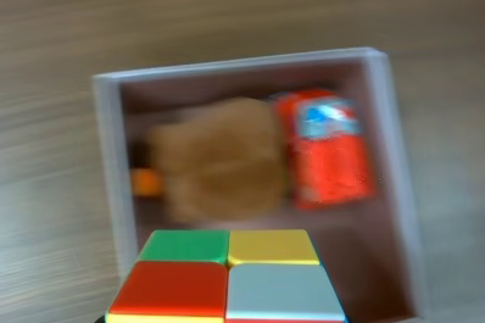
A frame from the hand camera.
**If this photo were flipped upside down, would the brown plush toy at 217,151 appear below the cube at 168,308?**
yes

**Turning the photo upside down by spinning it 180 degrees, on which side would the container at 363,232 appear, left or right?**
left

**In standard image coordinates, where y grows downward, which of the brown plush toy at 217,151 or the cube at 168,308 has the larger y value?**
the cube

